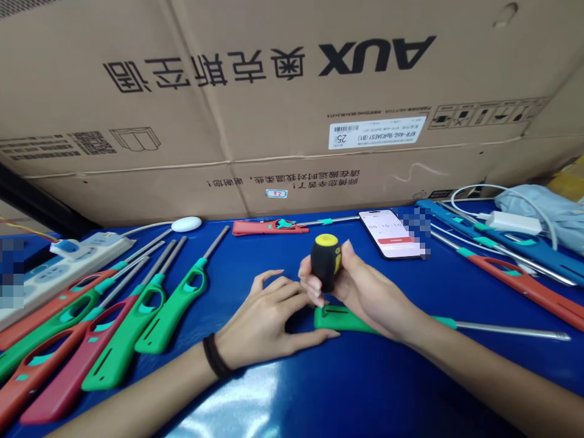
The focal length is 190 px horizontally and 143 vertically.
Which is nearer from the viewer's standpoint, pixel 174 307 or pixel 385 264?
pixel 174 307

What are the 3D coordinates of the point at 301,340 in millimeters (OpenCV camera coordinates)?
(10, 171, 208)

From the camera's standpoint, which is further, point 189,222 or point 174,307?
point 189,222

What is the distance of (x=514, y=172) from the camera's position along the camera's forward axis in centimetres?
42.8

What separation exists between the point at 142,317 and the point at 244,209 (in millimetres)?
283

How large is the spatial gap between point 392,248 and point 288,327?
0.750 feet

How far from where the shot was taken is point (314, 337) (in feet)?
0.694

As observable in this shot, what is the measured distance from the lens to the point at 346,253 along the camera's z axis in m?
0.158

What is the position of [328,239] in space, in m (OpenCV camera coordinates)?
(0.028, 0.021, 0.150)

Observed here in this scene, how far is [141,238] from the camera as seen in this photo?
41.0cm

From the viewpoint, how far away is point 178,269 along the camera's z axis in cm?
34.0

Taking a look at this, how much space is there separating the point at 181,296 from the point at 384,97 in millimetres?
462

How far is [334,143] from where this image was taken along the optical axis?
0.313m

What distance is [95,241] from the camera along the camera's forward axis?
0.373 m

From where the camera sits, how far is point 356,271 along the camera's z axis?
156 mm

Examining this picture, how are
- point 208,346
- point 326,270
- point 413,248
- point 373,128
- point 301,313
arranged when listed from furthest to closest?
point 413,248 > point 373,128 > point 301,313 > point 208,346 > point 326,270

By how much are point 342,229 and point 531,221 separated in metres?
0.337

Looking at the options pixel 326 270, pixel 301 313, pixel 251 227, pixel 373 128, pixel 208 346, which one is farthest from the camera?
pixel 251 227

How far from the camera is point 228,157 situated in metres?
0.328

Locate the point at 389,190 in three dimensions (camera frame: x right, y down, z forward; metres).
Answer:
(0.209, -0.081, 0.417)

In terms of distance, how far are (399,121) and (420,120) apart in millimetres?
31

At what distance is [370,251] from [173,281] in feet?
1.104

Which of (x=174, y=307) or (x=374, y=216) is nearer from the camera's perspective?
(x=174, y=307)
